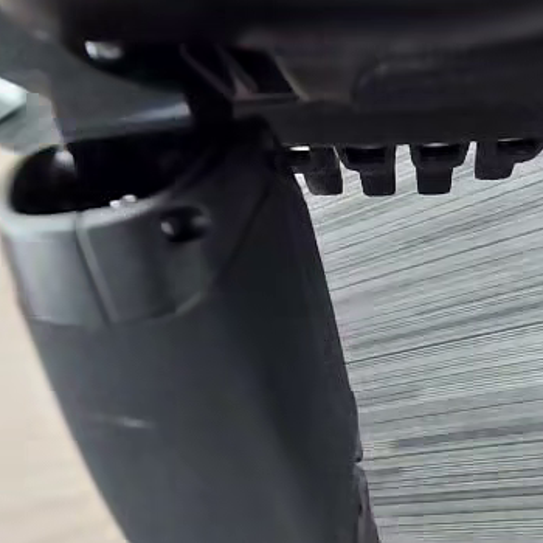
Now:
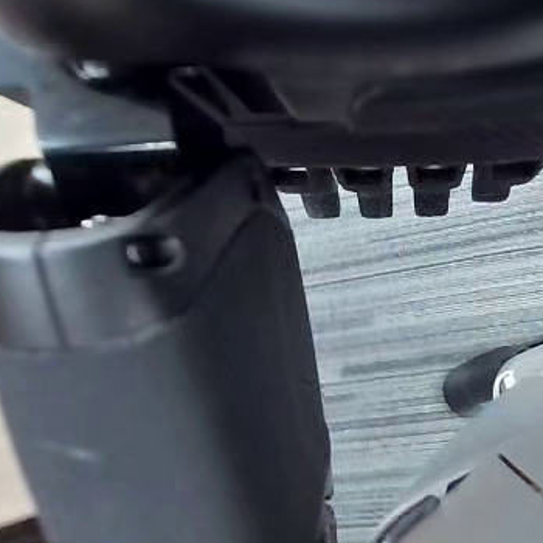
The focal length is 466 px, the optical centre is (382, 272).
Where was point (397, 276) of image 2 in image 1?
[439, 348]
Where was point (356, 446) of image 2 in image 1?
[407, 521]
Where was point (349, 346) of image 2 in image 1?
[398, 419]
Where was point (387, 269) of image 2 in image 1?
[428, 341]
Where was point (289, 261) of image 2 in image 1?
on the gripper
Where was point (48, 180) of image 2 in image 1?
on the gripper
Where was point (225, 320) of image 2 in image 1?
on the gripper
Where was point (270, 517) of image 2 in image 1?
on the gripper
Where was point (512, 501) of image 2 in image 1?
out of view
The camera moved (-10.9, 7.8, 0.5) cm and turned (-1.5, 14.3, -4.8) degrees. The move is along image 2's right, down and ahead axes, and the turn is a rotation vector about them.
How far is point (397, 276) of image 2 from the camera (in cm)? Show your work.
Match in image 1: (439, 348)
Lens distortion: small
Corrected for the turn = (439, 348) rotated by (1.5, -14.3, 4.8) degrees = (316, 335)
Parallax in x = 316 − 397 = -81 px
Pixels from centre = 316 − 382 = -66 px
Depth = (focal length × move right − pixels from centre × move ahead) / parallax = (466 × (-10.9) − (-66) × 0.5) / (-81) = (-5079.4 − (-33)) / (-81) = -5046.4 / (-81) = 62.3 cm
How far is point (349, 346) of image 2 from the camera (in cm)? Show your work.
Match in image 1: (398, 419)
Lens distortion: small
Corrected for the turn = (398, 419) rotated by (1.5, -14.3, 4.8) degrees = (268, 405)
Parallax in x = 268 − 349 = -81 px
Pixels from centre = 268 − 382 = -114 px
Depth = (focal length × move right − pixels from centre × move ahead) / parallax = (466 × (-10.9) − (-114) × 0.5) / (-81) = (-5079.4 − (-57)) / (-81) = -5022.4 / (-81) = 62.0 cm
